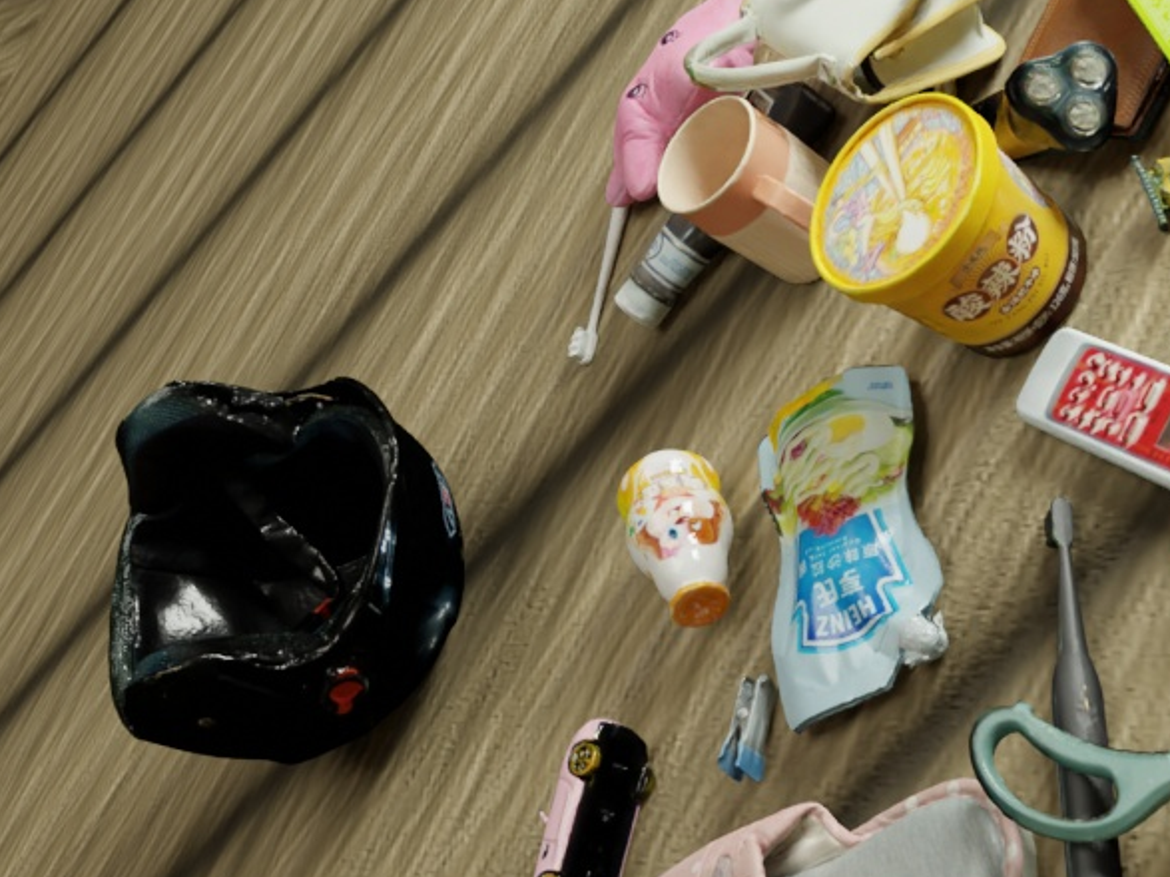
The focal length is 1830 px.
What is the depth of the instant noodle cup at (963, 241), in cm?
98.9
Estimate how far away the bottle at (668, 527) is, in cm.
107.4
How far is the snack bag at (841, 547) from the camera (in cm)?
99.7
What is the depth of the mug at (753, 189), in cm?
113.3
